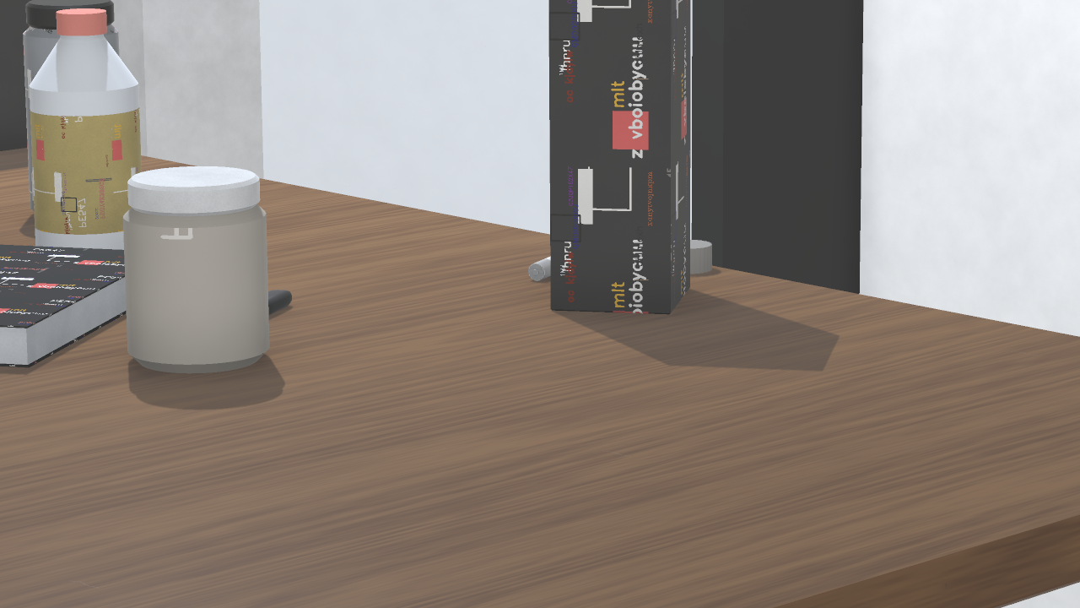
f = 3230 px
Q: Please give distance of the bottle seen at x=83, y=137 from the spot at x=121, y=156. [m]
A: 0.03
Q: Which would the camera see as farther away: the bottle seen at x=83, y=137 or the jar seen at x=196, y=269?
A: bottle
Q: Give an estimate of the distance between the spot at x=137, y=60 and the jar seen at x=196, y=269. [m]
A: 2.47
